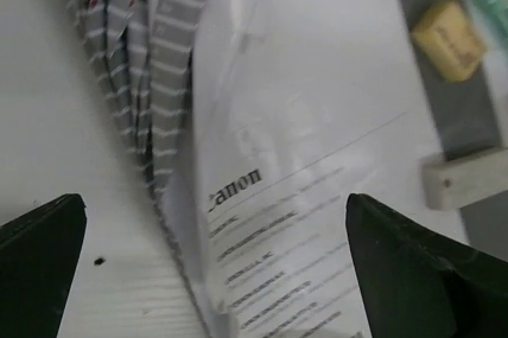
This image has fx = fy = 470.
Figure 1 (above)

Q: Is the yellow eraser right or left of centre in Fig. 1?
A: right
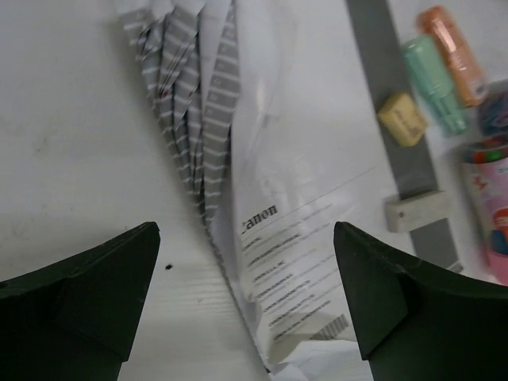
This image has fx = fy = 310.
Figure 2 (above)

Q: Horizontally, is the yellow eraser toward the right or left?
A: right
